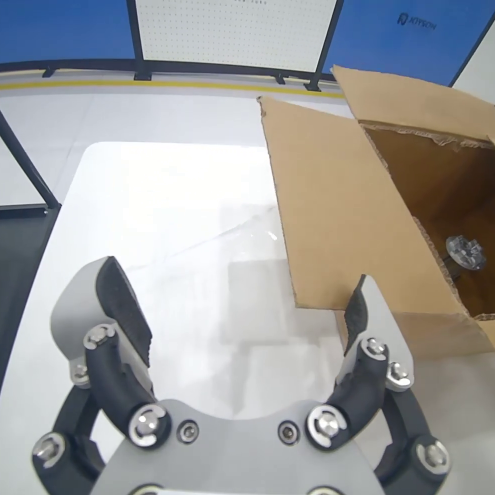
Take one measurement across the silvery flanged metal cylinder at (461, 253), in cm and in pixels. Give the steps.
Actual size: about 5.4 cm
Edges: (444, 261), (481, 246)
Size in pixels = sqrt((481 - 444)^2 + (261 - 246)^2) = 40 px
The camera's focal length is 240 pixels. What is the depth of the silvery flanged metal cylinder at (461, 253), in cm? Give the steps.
Depth = focal length * actual size / size in pixels = 240 * 5.4 / 40 = 32.4 cm
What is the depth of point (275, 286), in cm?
32.4
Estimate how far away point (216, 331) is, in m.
0.284
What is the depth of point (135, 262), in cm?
32.2
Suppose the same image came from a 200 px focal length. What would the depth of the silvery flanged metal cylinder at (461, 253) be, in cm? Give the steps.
Depth = focal length * actual size / size in pixels = 200 * 5.4 / 40 = 27.0 cm
